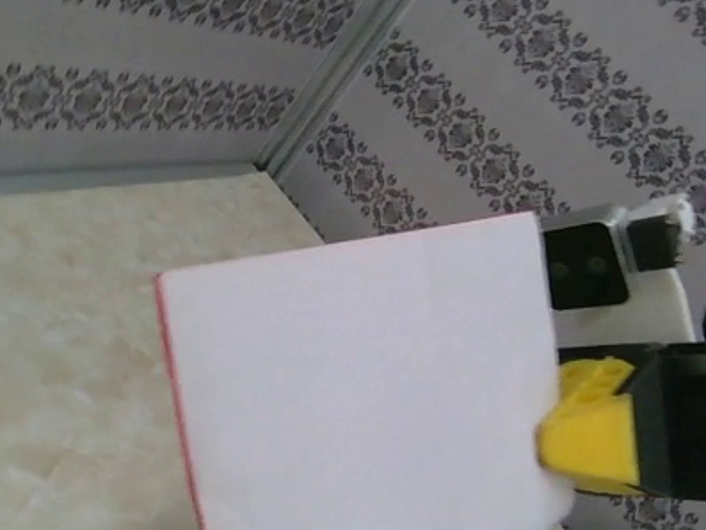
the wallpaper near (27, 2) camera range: 0.56m
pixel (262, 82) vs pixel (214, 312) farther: Pixel (262, 82)
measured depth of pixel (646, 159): 0.77m
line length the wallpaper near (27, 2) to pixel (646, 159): 0.61m
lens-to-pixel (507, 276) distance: 0.25m
